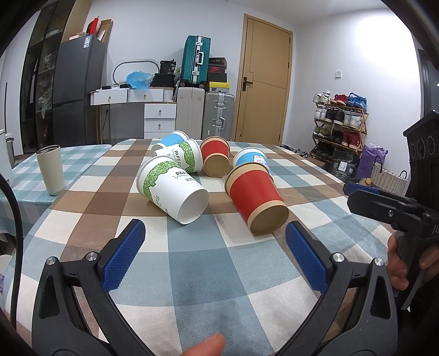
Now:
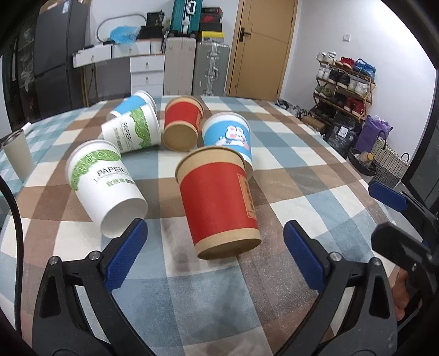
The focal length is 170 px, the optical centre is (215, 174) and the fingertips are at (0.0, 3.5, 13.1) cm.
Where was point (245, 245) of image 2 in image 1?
[278, 220]
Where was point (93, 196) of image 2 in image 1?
[173, 187]
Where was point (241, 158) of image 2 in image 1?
[268, 172]
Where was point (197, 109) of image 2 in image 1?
[226, 146]
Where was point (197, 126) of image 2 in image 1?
[228, 158]
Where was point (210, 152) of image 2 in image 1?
[250, 165]
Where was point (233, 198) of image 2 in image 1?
[269, 187]
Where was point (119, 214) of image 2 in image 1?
[189, 205]
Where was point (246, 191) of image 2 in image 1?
[275, 186]
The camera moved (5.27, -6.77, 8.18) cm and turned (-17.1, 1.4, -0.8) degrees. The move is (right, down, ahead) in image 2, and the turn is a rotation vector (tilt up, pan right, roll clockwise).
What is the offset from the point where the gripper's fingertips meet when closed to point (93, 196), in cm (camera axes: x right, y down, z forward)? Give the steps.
In image 1: (173, 187)
Lens distortion: too large to triangulate
Depth ≈ 11.7 cm
Right of the camera ≈ -10.4 cm
Down from the camera ≈ 1.9 cm
Offset = (right, down, depth) - fingertips = (-10.4, 1.9, 11.7) - (0.0, 3.5, 13.1) = (-10.4, -1.6, -1.4) cm
Would closing now pinch that exact spot? no
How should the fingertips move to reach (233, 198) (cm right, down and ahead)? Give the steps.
In image 1: (269, 187)
Lens distortion: small
With the camera's turn undone = (269, 187) rotated by (17.1, -1.4, 0.8) degrees = (266, 136)
Disparity in y = 136 - 198 = -62 px
Pixels from centre = 136 - 174 = -38 px
Depth = (focal length · move down - pixels from centre · move ahead) / disparity = (170 · (-6.77) - (-38) · 8.18) / (-62) = (-1150.9 - (-310.84)) / (-62) = -840.06 / (-62) = 13.5 cm
Right of the camera = (x - centre x) · depth / focal length = (233 - 215) · 13.5 / 170 = 1.4 cm
Down from the camera = (y - centre y) · depth / focal length = (198 - 174) · 13.5 / 170 = 1.9 cm
Offset = (right, down, depth) - fingertips = (1.4, 1.9, 13.5) - (0.0, 3.5, 13.1) = (1.4, -1.6, 0.4) cm
Would closing now pinch that exact spot? maybe
